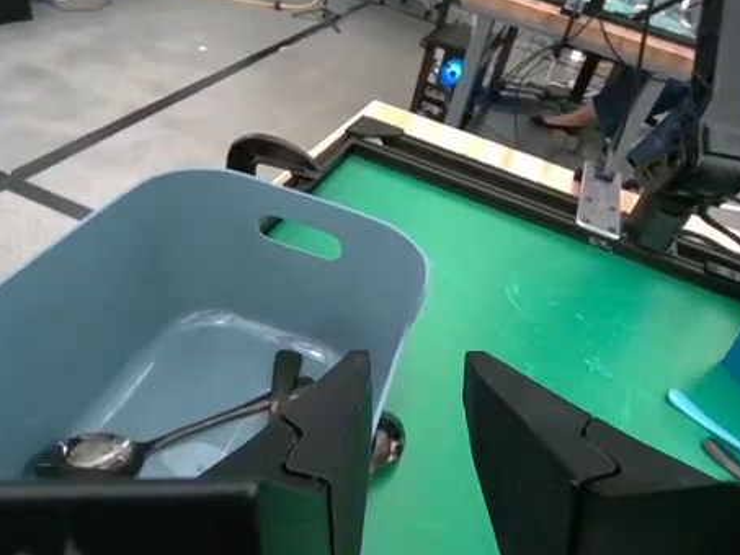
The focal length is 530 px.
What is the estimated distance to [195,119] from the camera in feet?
7.49

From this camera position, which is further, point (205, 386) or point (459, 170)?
point (459, 170)

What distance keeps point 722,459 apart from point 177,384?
1.324 feet

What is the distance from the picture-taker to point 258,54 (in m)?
3.00

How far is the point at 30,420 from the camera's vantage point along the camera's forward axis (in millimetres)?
271

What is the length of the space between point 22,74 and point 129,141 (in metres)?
0.71

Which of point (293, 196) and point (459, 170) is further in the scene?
point (459, 170)

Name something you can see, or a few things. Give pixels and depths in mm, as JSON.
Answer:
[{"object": "dark metal spoon", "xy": [102, 454], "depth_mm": 285}]

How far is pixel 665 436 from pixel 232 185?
1.222 ft

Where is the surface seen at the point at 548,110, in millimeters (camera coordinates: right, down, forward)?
(896, -843, 2664)

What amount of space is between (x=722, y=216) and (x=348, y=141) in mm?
2639

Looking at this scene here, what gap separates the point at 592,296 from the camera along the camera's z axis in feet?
1.72

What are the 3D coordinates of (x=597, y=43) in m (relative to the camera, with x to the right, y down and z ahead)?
(0.698, -0.721, 1.624)

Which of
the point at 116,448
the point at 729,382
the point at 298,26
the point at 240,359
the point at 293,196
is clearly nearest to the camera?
the point at 116,448

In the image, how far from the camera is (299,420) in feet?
0.24

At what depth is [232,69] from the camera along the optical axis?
2.77 metres

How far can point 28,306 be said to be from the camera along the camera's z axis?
9.91 inches

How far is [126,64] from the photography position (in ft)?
8.41
